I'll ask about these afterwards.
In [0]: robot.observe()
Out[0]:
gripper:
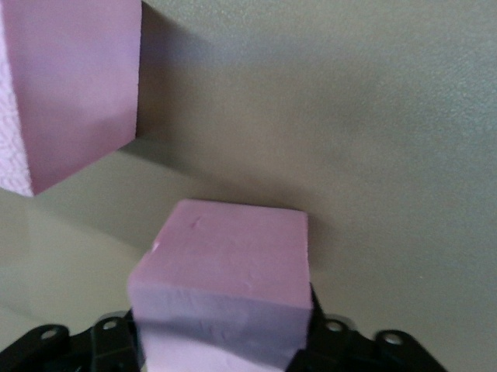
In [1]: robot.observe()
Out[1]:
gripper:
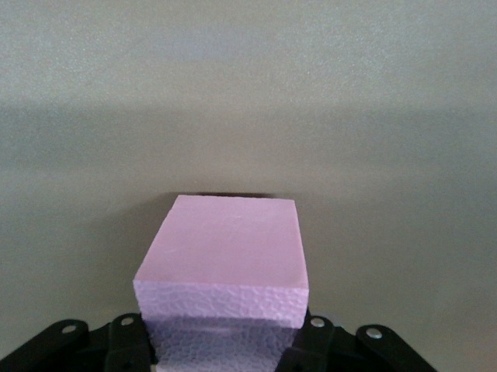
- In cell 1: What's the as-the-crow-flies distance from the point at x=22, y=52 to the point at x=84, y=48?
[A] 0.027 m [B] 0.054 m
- [A]
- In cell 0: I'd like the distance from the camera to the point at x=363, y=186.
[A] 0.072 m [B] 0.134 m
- [B]
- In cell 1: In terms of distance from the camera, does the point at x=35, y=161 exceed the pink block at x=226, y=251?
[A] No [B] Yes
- [B]
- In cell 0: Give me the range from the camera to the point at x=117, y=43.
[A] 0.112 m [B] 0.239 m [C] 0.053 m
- [A]
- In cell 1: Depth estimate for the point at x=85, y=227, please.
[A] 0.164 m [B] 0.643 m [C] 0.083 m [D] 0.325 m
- [A]
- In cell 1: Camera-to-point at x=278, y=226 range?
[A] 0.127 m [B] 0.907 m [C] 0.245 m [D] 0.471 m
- [A]
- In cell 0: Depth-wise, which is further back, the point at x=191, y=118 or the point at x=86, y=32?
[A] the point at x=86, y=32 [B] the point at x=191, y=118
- [B]
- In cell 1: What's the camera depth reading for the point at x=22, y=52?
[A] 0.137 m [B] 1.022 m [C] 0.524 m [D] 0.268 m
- [A]
